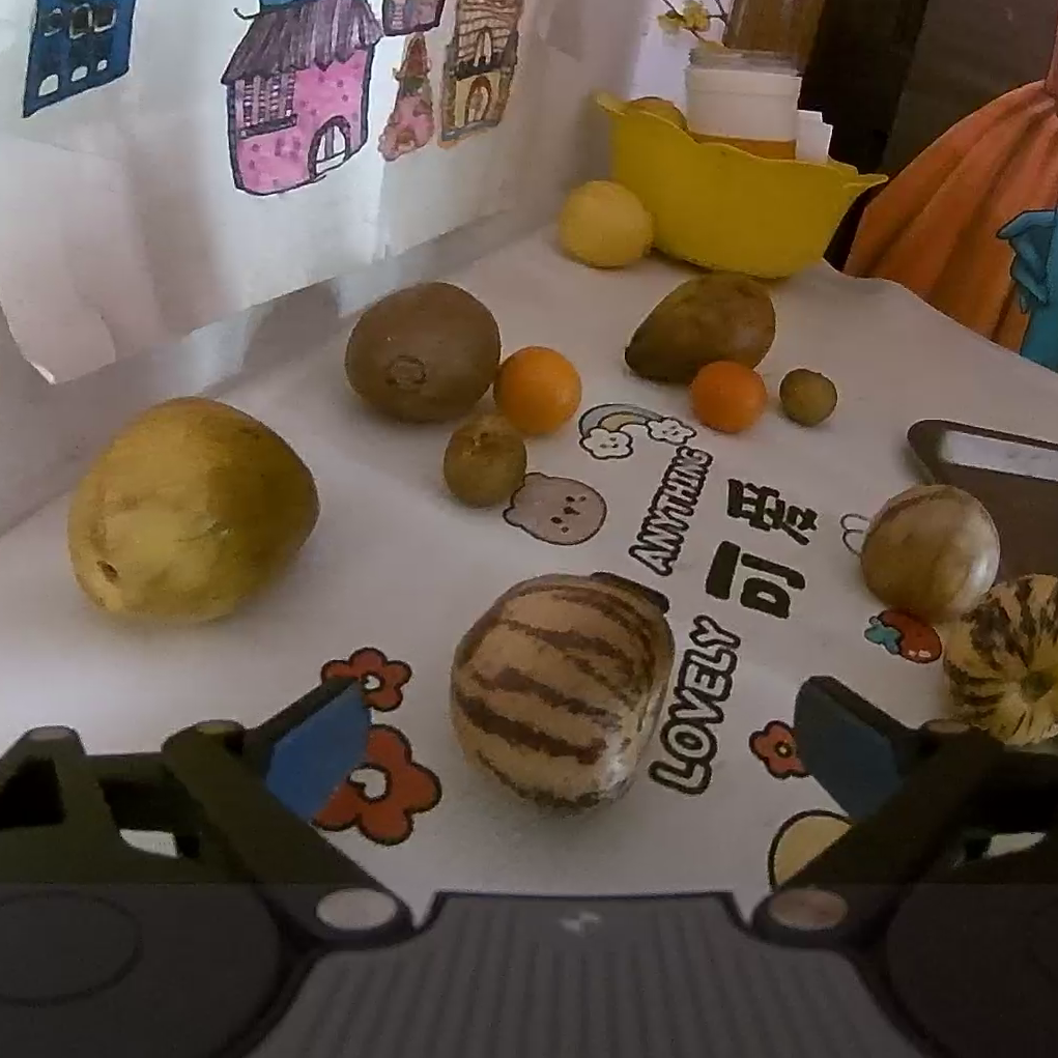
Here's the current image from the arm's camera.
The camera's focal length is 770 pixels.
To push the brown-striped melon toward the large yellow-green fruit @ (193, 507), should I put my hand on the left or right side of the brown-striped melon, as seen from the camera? Right
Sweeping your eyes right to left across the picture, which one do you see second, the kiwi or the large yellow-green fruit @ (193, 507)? The large yellow-green fruit
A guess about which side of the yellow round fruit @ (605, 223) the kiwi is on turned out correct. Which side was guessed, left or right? Left
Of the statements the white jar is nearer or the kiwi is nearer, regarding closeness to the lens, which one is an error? The white jar is nearer
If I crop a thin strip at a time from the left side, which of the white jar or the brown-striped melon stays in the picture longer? The white jar
